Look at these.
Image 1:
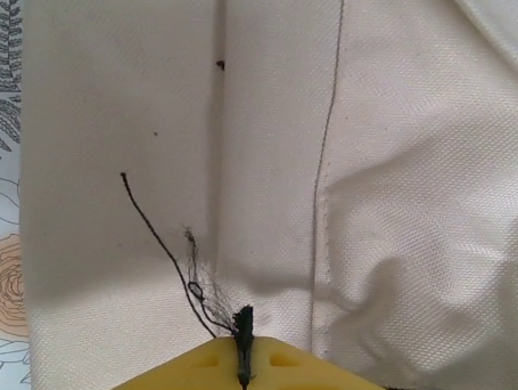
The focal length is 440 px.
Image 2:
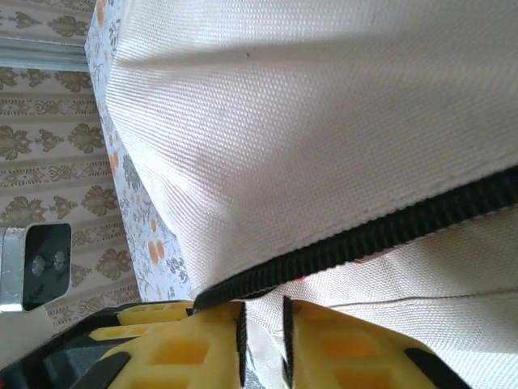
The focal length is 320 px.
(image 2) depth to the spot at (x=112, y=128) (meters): 0.575
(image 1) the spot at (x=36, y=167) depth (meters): 0.145
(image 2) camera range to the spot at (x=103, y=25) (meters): 0.517
